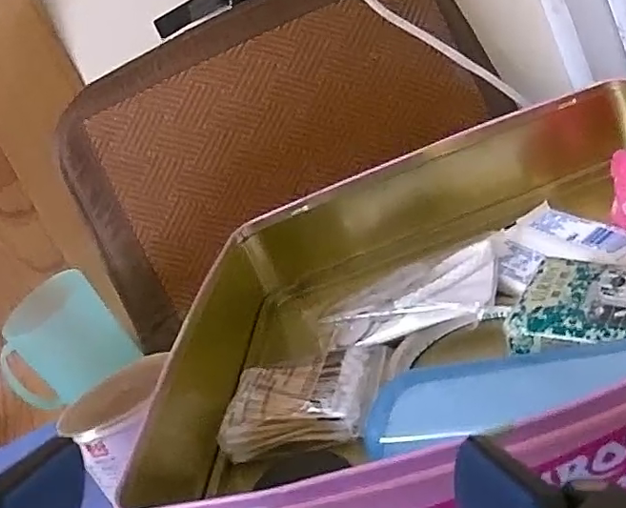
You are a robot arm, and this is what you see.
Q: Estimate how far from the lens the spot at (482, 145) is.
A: Around 0.477 m.
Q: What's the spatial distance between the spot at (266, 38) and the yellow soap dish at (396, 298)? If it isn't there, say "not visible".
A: not visible
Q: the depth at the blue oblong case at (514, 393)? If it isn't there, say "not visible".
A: Around 0.267 m.
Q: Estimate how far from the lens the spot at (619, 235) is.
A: Around 0.359 m.
